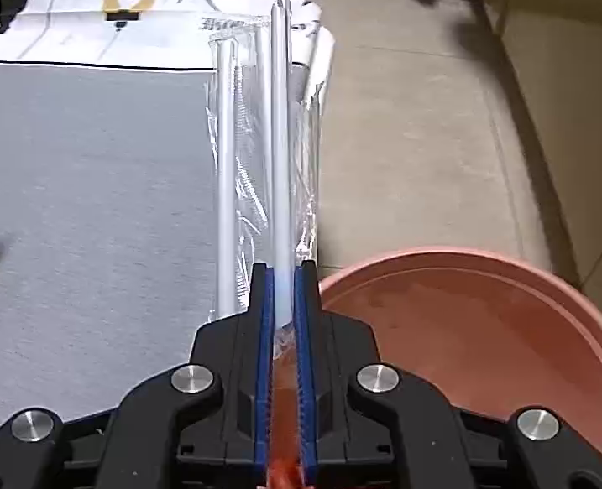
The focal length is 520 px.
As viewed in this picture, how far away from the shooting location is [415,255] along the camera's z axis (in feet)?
1.145

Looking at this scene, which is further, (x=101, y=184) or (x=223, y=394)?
(x=101, y=184)

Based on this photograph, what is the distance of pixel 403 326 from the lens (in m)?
0.391

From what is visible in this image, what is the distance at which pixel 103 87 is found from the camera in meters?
0.417

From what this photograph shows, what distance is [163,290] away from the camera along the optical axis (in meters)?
0.280

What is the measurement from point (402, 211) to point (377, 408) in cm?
70.4

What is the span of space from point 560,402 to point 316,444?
350mm

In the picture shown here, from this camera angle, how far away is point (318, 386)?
0.083 meters

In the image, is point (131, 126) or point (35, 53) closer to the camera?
point (131, 126)

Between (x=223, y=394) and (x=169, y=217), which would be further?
(x=169, y=217)

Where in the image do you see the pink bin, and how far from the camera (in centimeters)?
[493, 335], 38.3 centimeters

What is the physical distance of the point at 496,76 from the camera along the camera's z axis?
3.284ft

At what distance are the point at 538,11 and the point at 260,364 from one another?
2.658 feet

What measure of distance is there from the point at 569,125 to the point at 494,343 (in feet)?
1.211

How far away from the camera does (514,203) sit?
0.772 m

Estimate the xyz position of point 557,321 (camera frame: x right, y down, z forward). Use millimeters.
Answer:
(183, 62, 339)

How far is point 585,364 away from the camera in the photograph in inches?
12.67

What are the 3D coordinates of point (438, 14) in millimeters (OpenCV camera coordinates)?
(356, -569, 1178)
